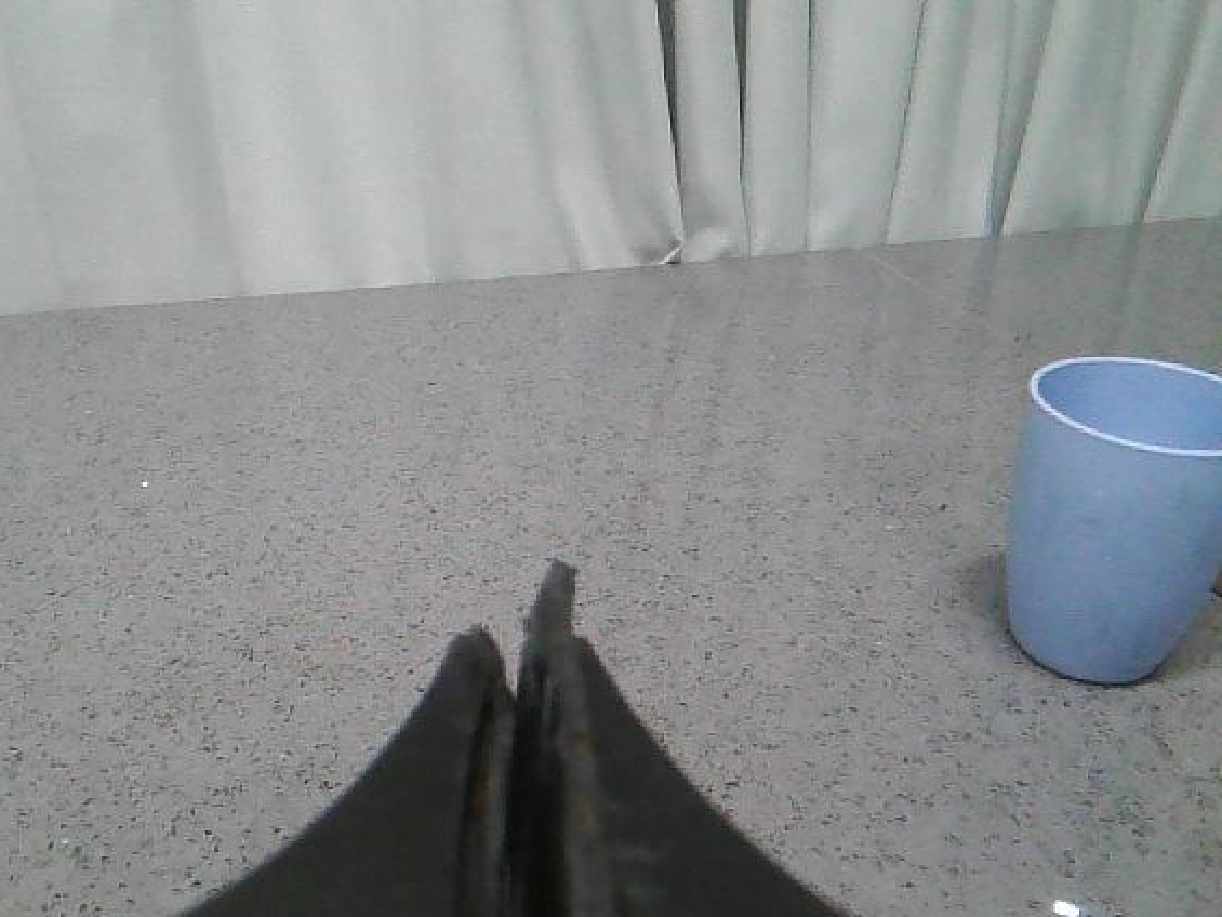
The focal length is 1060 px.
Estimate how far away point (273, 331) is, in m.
0.732
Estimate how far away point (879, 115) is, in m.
0.830
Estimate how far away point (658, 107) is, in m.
0.782
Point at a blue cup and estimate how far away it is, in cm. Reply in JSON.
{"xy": [1119, 520], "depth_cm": 35.7}
